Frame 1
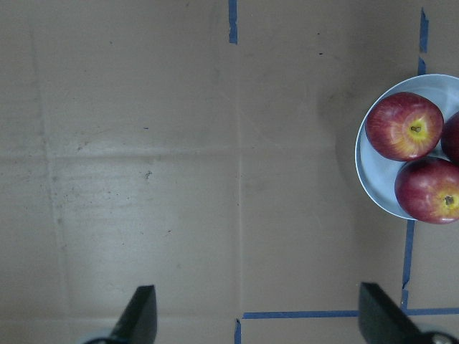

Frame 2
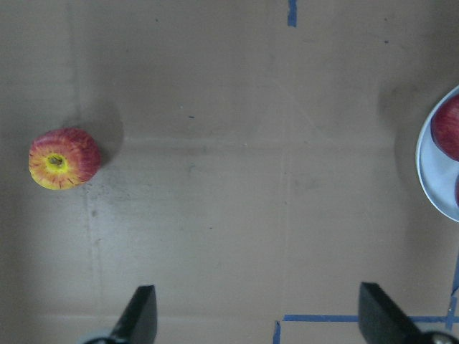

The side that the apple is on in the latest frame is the left.
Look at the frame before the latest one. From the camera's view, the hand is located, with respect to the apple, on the left.
